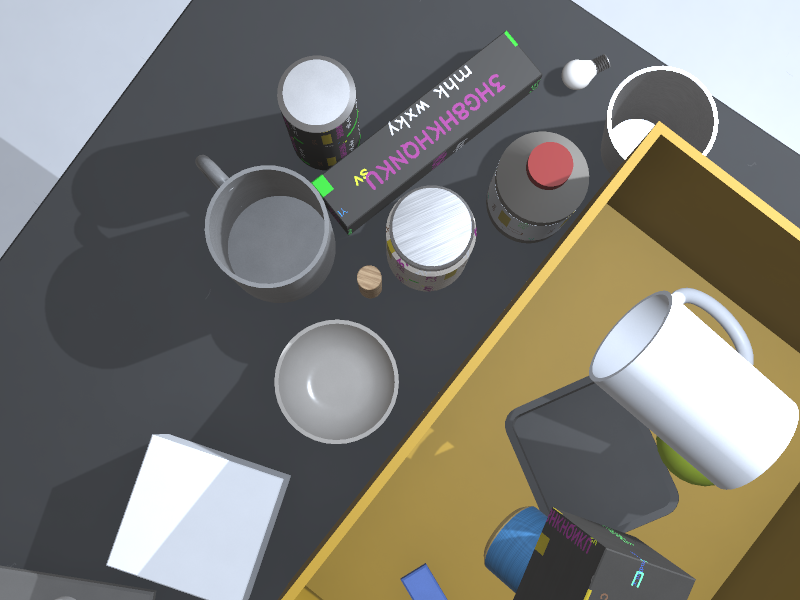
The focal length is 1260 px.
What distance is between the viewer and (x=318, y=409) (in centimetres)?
95.3

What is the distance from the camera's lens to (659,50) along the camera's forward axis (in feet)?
5.577

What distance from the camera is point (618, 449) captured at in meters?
0.884

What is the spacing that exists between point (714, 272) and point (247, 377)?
1.173 feet

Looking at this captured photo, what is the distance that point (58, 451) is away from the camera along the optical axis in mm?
953

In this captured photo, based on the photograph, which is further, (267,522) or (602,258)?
(602,258)

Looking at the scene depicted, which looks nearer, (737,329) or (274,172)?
(737,329)

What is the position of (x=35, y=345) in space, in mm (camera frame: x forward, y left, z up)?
(961, 277, -35)

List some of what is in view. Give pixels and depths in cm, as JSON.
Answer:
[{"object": "can", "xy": [319, 110], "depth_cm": 84.4}, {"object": "cup", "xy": [654, 104], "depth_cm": 94.6}]

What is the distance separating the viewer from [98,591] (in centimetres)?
92.8

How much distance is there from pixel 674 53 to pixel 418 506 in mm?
963

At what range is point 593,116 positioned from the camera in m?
0.982

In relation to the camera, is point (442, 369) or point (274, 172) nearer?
point (274, 172)

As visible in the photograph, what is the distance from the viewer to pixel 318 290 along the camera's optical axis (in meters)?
0.967

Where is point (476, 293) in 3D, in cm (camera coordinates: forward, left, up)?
(96.7, -5.9, 0.5)

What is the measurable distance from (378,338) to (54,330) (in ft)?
0.817

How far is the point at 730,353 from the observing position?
761 millimetres
